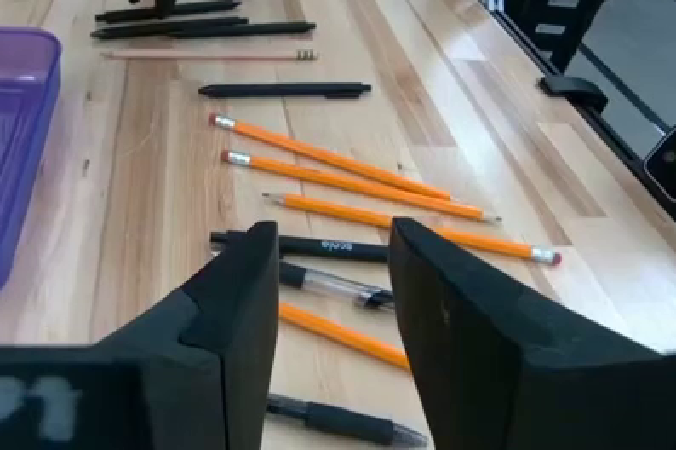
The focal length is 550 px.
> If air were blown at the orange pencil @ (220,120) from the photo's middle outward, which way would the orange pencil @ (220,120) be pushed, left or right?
left
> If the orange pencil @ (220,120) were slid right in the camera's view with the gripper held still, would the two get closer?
yes
